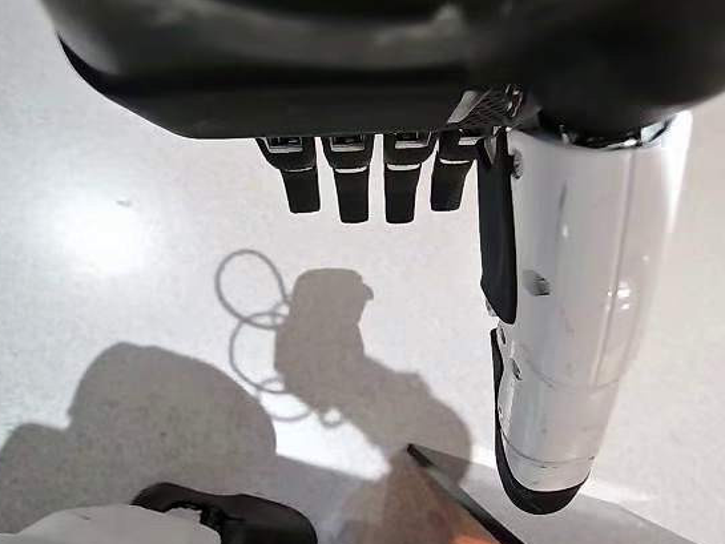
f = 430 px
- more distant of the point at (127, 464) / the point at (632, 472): point at (632, 472)
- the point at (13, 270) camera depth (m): 0.462
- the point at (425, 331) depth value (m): 0.537
